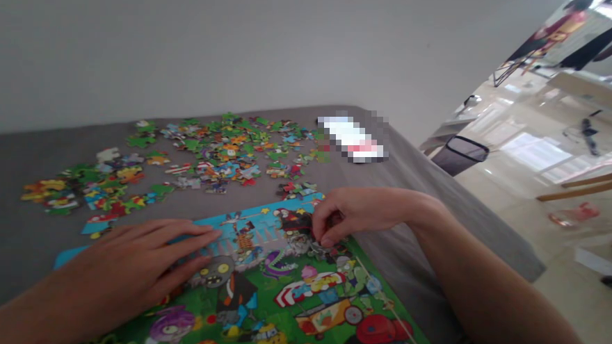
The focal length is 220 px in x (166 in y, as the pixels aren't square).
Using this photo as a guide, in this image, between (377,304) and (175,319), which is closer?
(175,319)

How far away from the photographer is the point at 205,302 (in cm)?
20.5

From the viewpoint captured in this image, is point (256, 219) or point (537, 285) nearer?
point (256, 219)

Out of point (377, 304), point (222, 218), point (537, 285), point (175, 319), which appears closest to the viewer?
point (175, 319)

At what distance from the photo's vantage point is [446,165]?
125.5cm

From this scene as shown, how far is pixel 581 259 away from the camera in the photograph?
3.386 feet

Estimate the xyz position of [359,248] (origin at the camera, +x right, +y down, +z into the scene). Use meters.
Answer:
(0.066, 0.126, 0.270)

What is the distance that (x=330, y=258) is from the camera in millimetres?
254

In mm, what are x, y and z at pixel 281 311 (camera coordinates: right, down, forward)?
(-23, 179, 209)

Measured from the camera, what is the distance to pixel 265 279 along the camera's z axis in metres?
0.228

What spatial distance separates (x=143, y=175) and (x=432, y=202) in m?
0.345

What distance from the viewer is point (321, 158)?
1.245ft

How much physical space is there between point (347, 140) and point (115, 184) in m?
0.364

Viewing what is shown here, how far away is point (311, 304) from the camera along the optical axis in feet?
0.712

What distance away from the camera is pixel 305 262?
0.247 metres

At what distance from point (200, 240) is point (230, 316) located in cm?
9.6

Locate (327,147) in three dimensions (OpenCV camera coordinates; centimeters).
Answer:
(4.3, -6.5, 44.4)

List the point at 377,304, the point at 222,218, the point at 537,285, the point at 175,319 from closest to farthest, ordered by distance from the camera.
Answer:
the point at 175,319 → the point at 377,304 → the point at 222,218 → the point at 537,285

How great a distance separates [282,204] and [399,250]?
0.561ft

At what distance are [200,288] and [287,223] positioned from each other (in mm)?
124

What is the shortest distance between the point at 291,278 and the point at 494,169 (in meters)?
4.885

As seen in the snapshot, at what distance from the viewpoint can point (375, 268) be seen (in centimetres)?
25.5

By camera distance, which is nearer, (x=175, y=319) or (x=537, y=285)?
(x=175, y=319)
